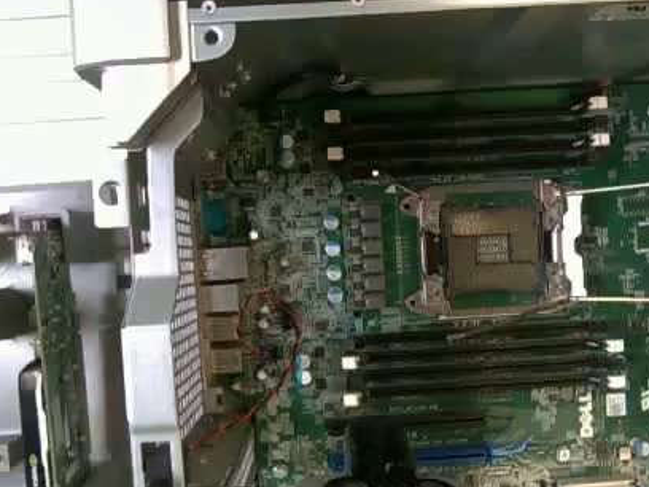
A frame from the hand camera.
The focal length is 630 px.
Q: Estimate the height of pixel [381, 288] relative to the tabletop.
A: 19 mm
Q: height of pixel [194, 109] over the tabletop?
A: 151 mm
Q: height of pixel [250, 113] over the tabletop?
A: 17 mm
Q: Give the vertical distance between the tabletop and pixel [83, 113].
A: 0 mm
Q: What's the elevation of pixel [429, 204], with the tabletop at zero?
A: 18 mm
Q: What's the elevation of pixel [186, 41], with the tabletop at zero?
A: 165 mm
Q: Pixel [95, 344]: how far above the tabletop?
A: 0 mm
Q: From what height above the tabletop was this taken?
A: 374 mm
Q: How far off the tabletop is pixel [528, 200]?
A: 15 mm
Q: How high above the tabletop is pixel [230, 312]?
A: 35 mm
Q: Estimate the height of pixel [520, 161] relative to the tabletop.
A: 17 mm
